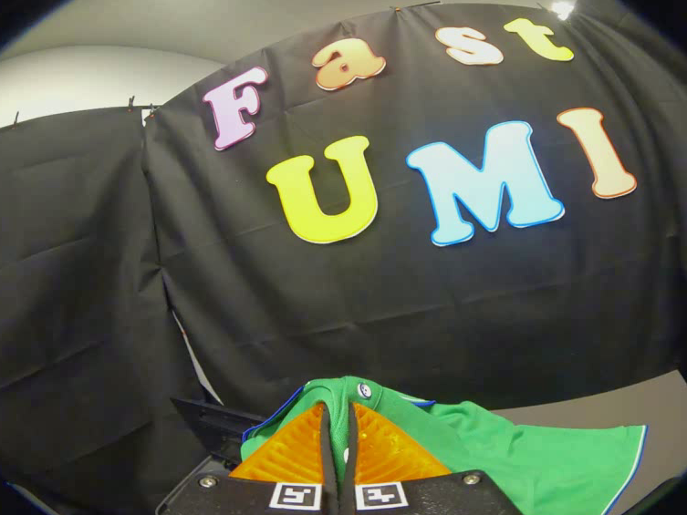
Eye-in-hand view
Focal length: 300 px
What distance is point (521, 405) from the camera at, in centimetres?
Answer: Approximately 68.7 cm.
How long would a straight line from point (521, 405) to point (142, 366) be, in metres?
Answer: Approximately 1.208 m.
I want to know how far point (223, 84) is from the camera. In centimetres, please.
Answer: Approximately 87.9 cm.
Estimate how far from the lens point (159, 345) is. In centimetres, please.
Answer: Approximately 80.3 cm.
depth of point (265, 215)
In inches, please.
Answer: Approximately 34.4 in.
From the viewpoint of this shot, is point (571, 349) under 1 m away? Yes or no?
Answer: Yes.
